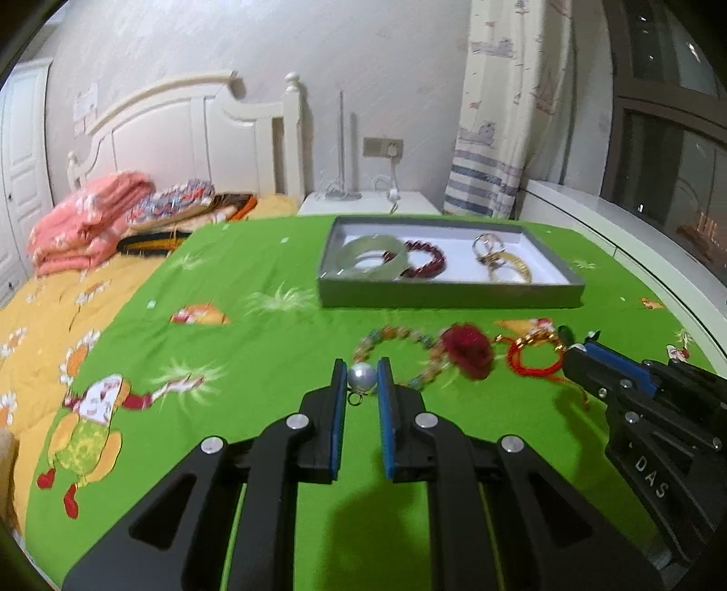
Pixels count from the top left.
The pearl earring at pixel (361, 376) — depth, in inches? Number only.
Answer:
4.9
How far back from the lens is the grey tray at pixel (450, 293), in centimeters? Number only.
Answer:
24.7
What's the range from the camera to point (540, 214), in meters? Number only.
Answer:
0.653
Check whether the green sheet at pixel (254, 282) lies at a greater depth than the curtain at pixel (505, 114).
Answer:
no
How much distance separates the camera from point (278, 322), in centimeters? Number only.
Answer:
24.0
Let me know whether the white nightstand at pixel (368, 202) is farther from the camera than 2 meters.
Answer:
no
